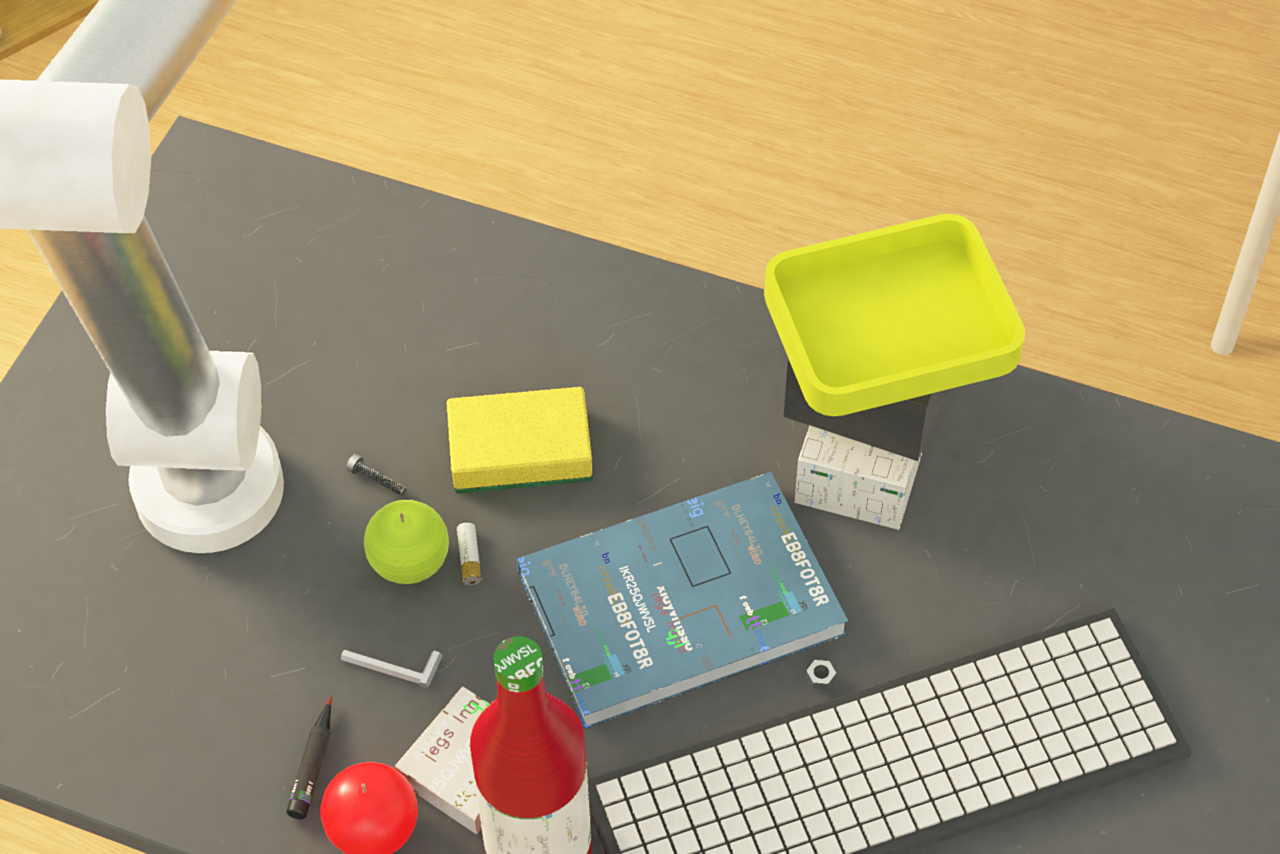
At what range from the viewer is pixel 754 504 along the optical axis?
71.69 inches

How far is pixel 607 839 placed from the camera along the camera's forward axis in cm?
166.9

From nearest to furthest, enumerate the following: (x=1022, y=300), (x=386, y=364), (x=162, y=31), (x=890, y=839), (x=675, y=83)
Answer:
(x=162, y=31) → (x=890, y=839) → (x=386, y=364) → (x=1022, y=300) → (x=675, y=83)

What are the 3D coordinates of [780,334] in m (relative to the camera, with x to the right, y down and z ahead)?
(0.107, -0.071, 1.766)

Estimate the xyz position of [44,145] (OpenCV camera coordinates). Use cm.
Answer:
(-34.8, -16.5, 134.9)

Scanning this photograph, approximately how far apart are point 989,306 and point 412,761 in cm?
55.9

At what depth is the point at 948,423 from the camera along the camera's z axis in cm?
189.0

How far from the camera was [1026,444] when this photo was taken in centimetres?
187.7

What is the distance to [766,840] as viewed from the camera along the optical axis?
166.4cm

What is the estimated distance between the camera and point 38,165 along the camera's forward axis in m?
1.35

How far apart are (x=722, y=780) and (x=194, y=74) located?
175.8 centimetres

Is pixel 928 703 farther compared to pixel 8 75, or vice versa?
pixel 8 75

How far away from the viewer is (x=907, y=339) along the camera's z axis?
5.784 ft

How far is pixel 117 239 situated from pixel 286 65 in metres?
1.75

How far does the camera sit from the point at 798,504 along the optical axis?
1.85 m

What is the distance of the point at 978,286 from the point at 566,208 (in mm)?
1272
